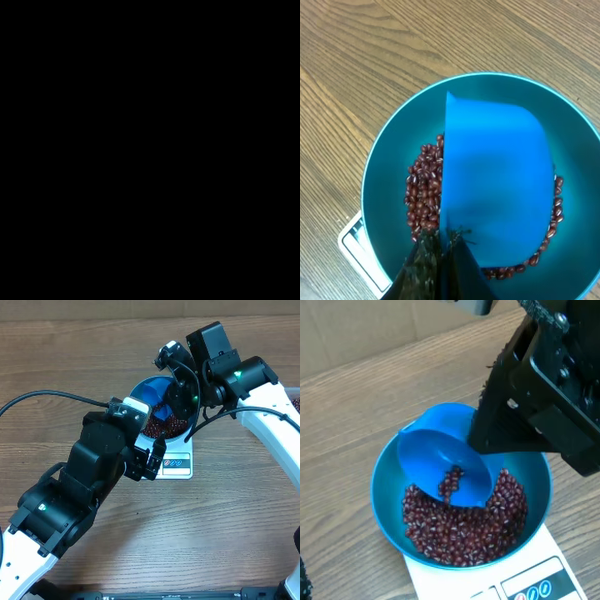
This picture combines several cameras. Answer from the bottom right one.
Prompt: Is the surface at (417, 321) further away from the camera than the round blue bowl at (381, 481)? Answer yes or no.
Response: yes

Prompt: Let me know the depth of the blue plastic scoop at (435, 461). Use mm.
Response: Somewhere near 298 millimeters.

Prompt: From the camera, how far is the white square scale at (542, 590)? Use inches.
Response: 12.9 inches or so.

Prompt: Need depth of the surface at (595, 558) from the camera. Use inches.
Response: 14.1 inches from the camera.

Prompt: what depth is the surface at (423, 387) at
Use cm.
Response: It's 52.8 centimeters away.

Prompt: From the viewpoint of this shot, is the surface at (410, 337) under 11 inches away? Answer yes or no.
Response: no

